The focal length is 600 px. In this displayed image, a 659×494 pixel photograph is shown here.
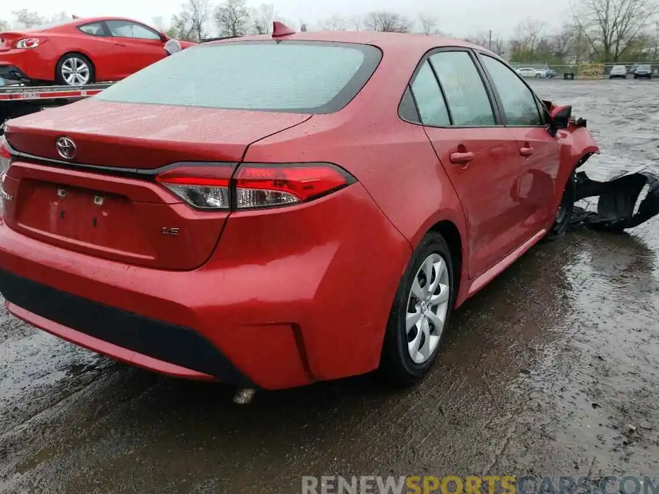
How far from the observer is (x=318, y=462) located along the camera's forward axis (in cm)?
243

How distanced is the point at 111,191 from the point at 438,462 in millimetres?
1666

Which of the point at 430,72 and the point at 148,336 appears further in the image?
the point at 430,72

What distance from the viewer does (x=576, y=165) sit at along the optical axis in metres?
5.14

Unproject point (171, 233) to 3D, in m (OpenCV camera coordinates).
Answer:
(-0.56, -0.05, 2.11)

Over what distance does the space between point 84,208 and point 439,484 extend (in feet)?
5.72

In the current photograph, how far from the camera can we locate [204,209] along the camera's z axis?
208cm

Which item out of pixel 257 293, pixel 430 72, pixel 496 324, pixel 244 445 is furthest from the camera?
pixel 496 324

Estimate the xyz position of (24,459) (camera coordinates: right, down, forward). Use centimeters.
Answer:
(-122, 85, 238)

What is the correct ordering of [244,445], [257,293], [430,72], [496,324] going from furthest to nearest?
1. [496,324]
2. [430,72]
3. [244,445]
4. [257,293]

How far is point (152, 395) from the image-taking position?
284 centimetres

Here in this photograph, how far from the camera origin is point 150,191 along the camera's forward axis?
6.90 feet

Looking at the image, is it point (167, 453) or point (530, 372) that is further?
point (530, 372)

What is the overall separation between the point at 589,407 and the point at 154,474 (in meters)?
1.96

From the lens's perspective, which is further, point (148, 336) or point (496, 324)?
point (496, 324)

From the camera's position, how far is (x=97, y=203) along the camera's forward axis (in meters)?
2.27

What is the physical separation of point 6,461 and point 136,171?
1.29 meters

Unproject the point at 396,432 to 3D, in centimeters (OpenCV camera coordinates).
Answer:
(29, 80, 262)

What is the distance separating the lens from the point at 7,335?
3443 millimetres

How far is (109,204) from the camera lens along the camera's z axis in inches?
88.0

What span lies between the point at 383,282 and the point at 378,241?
18 centimetres

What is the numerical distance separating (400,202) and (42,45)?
9.05 m

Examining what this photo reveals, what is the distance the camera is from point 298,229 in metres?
2.11
